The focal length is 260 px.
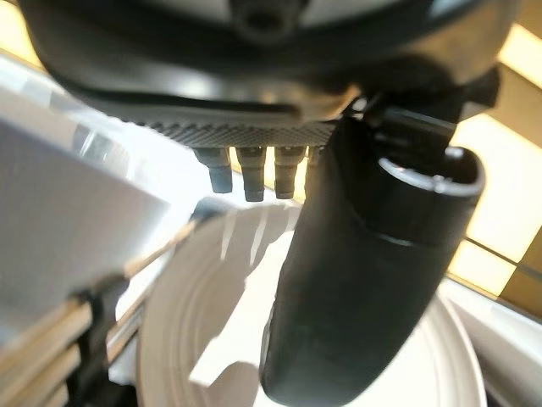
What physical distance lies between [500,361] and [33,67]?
434mm

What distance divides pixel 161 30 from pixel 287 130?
3.5 centimetres

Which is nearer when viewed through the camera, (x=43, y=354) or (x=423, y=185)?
(x=423, y=185)

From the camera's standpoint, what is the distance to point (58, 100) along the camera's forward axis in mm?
237

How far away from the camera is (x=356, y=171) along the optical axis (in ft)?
0.164

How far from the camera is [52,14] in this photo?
3.9 centimetres

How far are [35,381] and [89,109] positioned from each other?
0.786 ft

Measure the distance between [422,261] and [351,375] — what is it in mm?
39

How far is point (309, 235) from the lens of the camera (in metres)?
0.061

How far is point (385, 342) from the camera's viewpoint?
60mm

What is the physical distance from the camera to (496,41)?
4.6 cm

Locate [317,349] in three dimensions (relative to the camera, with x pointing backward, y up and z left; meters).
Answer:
(-0.067, -0.035, -0.009)

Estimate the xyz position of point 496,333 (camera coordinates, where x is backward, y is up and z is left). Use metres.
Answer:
(-0.180, -0.082, -0.149)

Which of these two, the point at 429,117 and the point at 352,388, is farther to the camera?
the point at 352,388

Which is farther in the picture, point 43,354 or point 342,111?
point 43,354

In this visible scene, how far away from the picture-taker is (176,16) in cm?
3.9

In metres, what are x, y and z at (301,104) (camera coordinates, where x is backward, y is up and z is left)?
(-0.053, 0.023, -0.004)

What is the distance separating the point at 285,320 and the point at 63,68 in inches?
2.84

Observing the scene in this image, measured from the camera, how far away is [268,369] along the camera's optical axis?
0.083m

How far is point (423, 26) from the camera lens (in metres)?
0.038
